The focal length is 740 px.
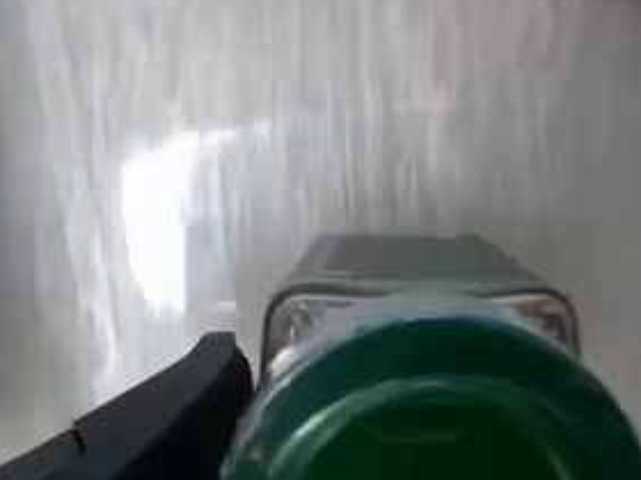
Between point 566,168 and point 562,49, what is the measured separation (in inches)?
1.08

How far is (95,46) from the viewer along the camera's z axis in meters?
0.174

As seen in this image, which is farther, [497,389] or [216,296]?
[216,296]

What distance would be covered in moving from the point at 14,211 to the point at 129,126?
33 mm

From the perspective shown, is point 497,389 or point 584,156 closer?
point 497,389

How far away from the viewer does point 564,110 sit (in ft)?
0.551

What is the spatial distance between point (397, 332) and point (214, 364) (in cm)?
3.7

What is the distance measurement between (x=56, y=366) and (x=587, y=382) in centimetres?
14.6

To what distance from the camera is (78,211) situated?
178 millimetres

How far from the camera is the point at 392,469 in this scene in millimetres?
63

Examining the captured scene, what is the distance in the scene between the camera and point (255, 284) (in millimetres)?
177

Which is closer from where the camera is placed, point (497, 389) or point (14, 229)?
point (497, 389)

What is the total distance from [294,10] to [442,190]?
0.054 m

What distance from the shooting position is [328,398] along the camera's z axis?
6.4 cm

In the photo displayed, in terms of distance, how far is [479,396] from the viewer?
0.205 ft

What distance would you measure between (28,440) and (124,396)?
0.374 ft

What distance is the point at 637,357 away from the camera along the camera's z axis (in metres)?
0.172

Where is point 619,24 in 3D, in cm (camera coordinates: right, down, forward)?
(6.9, -5.0, 16.5)

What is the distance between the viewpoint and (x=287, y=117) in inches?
6.79

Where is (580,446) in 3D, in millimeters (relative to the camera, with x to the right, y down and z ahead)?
(23, 18, 63)

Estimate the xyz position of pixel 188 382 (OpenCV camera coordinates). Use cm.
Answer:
(-1.5, 1.7, 8.9)
